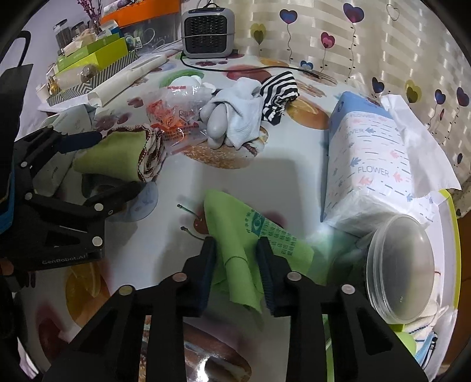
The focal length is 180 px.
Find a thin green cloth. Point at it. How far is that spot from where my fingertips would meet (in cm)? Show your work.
Where the fingertips would meet: at (235, 247), depth ≈ 12.9 cm
Thin green cloth: at (236, 226), depth ≈ 12.2 cm
Ahead = object depth - fingertip depth = 12.2 - 12.9 = -0.7 cm
Right of the fingertips ≈ 0.0 cm
Down from the fingertips ≈ -1.7 cm
Distance = √(ahead² + right² + down²) = √((-0.7)² + 0.0² + (-1.7)²) = 1.8 cm
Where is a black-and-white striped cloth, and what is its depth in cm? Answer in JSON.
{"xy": [278, 89], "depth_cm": 17.1}
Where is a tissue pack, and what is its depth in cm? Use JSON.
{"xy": [370, 186], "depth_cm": 8.6}
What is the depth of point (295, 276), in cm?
7.7
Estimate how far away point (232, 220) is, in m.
0.123
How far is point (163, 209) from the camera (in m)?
0.142
